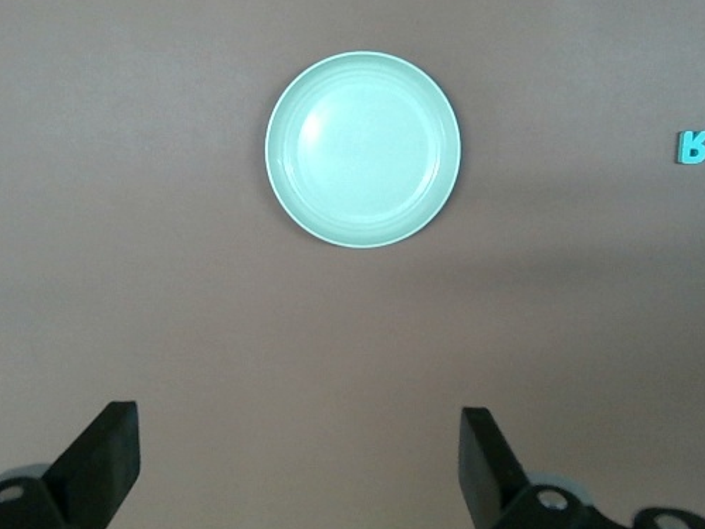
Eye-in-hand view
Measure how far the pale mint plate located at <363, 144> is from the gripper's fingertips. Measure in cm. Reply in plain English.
Straight-line range from the fingertips to the pale mint plate located at <363, 144>: 44.3 centimeters.

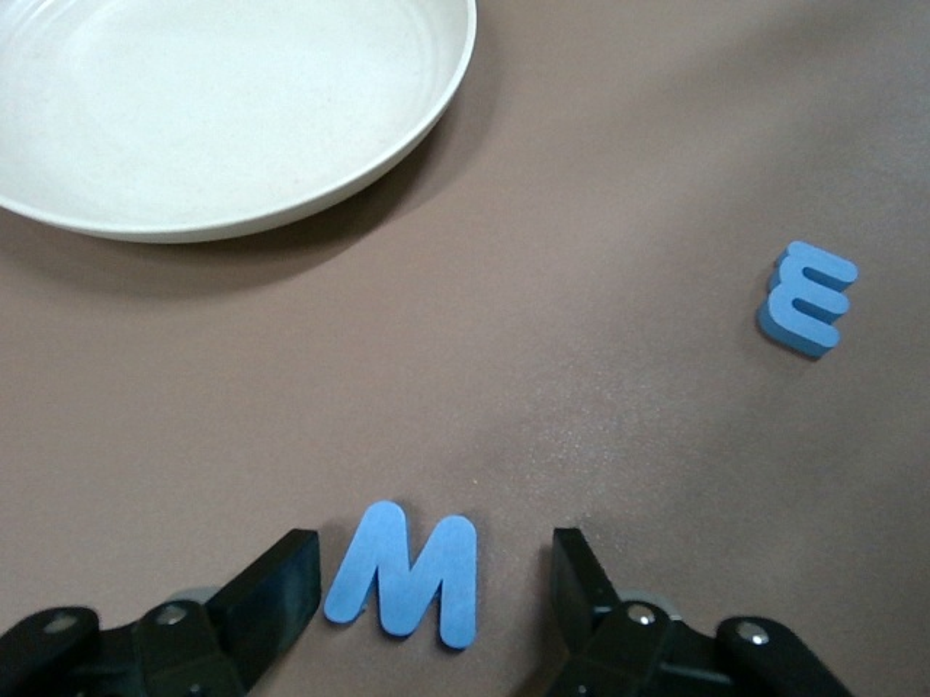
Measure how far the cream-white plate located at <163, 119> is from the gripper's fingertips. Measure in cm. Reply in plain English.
Straight-line range from the fingertips to the cream-white plate located at <163, 119>: 19.2 centimeters.

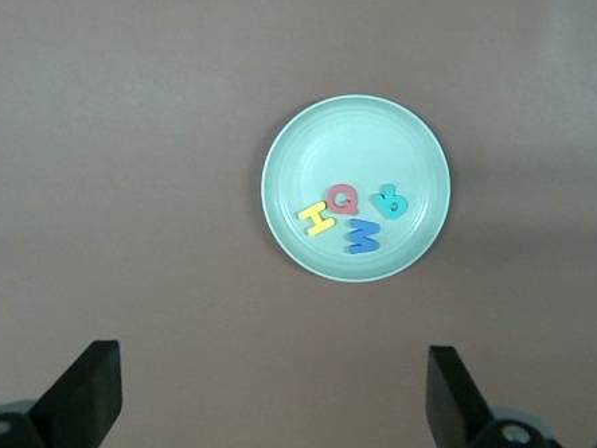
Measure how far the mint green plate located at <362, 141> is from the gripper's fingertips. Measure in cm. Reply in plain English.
Straight-line range from the fingertips to the mint green plate located at <362, 141>: 42.2 centimeters.

